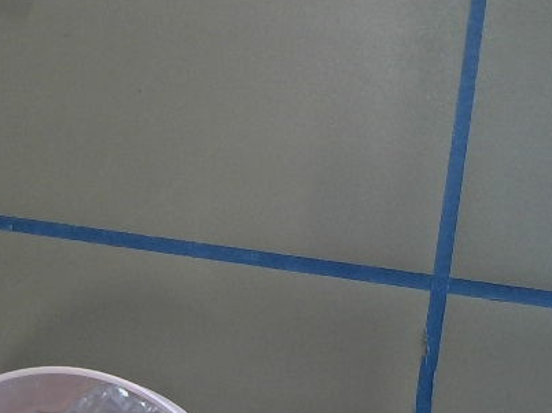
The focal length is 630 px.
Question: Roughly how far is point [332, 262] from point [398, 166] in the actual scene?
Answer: I'd say 3 inches.

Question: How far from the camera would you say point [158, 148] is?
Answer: 17 inches or so.

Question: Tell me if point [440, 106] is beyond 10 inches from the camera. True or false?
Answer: true

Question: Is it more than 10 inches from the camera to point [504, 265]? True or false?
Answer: true

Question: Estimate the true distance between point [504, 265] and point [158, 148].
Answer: It comes to 9 inches.

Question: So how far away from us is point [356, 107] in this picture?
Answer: Its depth is about 17 inches.

